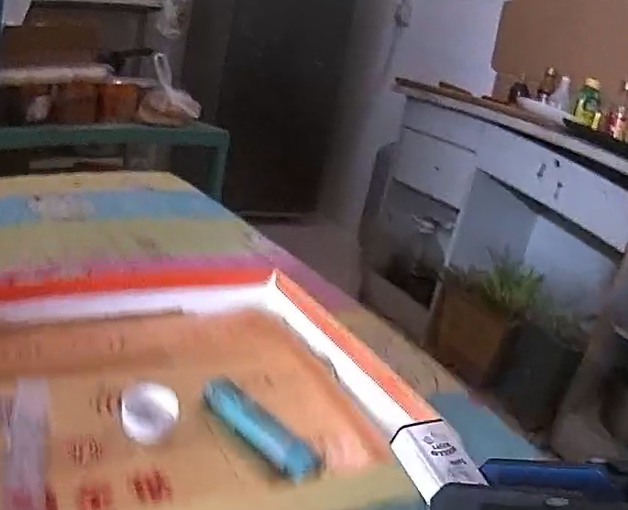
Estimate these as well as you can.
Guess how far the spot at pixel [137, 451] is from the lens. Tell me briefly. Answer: Along the camera's viewing axis, the spot at pixel [137, 451] is 0.258 metres out.
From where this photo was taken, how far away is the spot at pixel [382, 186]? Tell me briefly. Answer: The distance from the camera to the spot at pixel [382, 186] is 1.998 metres.
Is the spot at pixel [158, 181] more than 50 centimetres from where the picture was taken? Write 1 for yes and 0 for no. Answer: 1
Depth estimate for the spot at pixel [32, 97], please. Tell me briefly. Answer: Looking through the camera, the spot at pixel [32, 97] is about 1.131 metres away.
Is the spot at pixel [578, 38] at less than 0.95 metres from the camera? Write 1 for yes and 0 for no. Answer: 0
